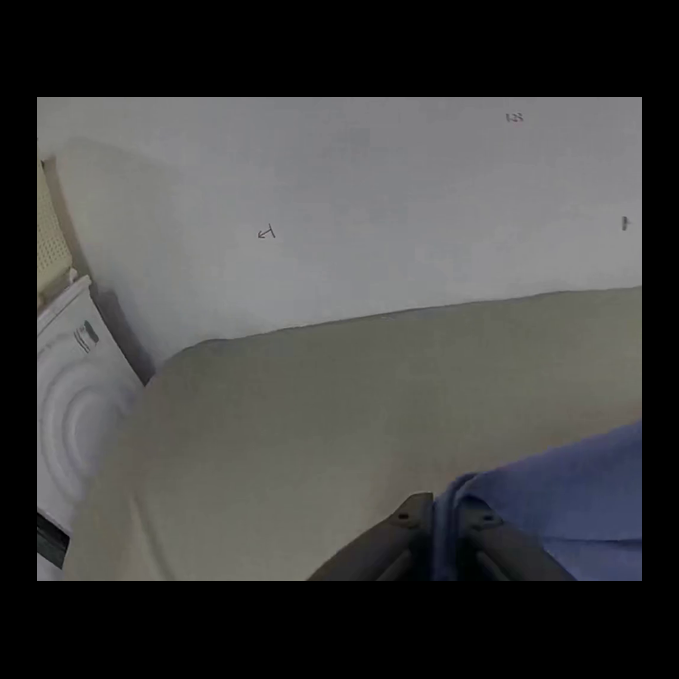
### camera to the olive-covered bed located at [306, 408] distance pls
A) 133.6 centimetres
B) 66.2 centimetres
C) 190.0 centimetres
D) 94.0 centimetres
B) 66.2 centimetres

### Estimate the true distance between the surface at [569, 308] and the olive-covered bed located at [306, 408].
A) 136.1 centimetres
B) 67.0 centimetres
B) 67.0 centimetres

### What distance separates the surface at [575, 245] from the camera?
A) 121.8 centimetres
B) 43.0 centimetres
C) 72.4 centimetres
C) 72.4 centimetres

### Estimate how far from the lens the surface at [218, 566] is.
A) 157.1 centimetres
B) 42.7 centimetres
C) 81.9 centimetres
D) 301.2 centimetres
B) 42.7 centimetres

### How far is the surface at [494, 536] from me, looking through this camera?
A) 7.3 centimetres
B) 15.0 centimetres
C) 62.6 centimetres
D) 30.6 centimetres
A) 7.3 centimetres

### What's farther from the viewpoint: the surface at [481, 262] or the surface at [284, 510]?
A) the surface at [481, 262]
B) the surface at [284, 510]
A) the surface at [481, 262]

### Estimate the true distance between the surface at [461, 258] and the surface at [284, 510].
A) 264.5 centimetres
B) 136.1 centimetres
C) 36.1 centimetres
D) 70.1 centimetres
D) 70.1 centimetres

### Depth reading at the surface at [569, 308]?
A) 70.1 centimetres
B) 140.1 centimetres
A) 70.1 centimetres

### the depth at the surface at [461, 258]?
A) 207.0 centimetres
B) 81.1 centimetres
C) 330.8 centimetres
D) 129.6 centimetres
B) 81.1 centimetres

